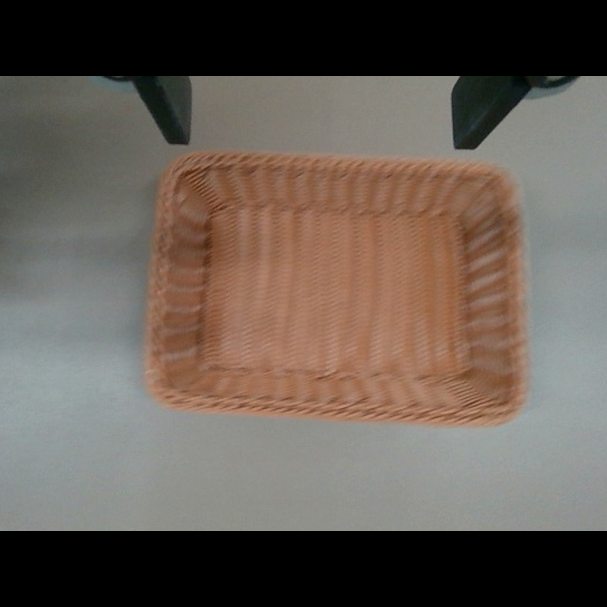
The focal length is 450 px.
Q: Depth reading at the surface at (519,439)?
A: 45.3 cm
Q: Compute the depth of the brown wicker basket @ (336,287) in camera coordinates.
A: 46.8 cm
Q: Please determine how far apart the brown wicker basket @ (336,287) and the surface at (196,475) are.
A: 23.9 cm
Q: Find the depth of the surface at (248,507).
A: 44.9 cm
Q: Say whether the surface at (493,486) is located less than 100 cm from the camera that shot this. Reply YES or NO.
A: YES
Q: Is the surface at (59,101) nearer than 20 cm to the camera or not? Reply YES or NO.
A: NO
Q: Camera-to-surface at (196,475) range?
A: 45.3 cm
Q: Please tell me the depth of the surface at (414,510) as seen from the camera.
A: 44.7 cm
